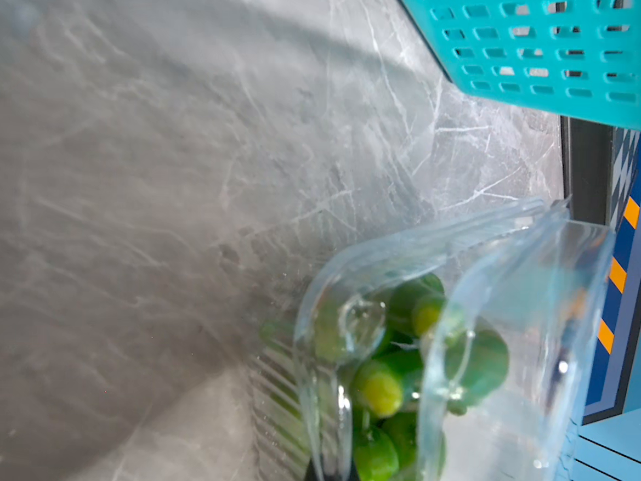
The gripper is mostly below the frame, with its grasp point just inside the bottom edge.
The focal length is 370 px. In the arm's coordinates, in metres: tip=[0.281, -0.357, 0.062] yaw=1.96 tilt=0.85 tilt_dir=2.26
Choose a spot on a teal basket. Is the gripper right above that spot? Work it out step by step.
Teal basket: at (635, 34)
Going straight down, the gripper lands at: (238, 401)
Gap right in the image ~ 0.084 m
Gap up in the image ~ 0.105 m
Image right, in the arm's axes = (cos(yaw), sin(yaw)) = (cos(1.96), sin(1.96)) = (-0.379, 0.925)
Image up, in the arm's axes = (-sin(yaw), cos(yaw)) = (-0.925, -0.379)
Move = gap right * image right + gap up * image up = 0.084 * (-0.379, 0.925) + 0.105 * (-0.925, -0.379) = (-0.129, 0.038) m
Target = tip + move = (0.281, -0.357) + (-0.129, 0.038) = (0.152, -0.319) m
Distance to move = sqrt((-0.129)**2 + 0.038**2) = 0.134 m
Lined up (within 0.02 m)? 0.134 >= 0.02, so no
